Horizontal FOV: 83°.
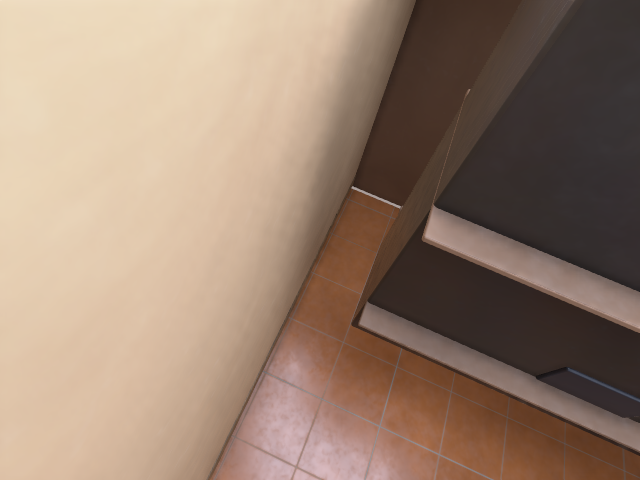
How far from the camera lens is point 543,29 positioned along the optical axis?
0.482 metres

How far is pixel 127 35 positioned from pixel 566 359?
3.860 feet

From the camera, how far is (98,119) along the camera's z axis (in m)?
0.193

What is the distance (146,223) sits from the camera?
0.910 ft

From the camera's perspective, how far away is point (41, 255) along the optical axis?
19.4 cm

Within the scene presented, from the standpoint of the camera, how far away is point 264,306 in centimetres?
100.5

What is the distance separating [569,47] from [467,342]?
886 mm

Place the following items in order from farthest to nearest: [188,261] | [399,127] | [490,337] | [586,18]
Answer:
1. [399,127]
2. [490,337]
3. [586,18]
4. [188,261]

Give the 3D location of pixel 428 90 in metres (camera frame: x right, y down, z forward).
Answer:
(0.521, -0.717, 1.740)

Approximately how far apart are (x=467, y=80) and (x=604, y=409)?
4.452 ft

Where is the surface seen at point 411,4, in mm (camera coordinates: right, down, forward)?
(346, -891, 1372)

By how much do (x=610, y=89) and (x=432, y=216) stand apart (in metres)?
0.328

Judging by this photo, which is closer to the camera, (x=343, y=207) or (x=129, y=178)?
(x=129, y=178)

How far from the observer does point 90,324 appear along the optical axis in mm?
262

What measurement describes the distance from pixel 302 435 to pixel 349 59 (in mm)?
1562

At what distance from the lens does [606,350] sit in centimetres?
87.6

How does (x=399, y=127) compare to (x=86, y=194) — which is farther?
(x=399, y=127)

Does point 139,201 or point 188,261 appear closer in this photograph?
point 139,201

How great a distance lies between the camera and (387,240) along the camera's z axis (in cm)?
135.2

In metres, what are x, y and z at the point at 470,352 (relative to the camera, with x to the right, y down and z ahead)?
(0.469, 0.351, 1.130)

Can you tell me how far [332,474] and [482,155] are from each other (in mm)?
1549

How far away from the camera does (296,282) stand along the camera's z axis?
158.9 cm

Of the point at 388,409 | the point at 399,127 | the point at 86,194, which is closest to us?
the point at 86,194
